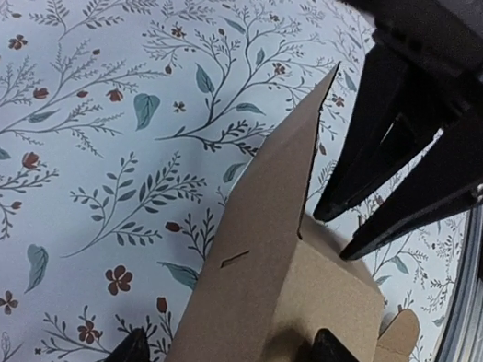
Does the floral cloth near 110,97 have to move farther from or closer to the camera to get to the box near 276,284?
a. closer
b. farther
a
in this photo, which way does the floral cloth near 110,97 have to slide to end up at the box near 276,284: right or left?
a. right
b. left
a
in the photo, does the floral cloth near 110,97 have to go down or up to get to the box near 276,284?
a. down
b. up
a
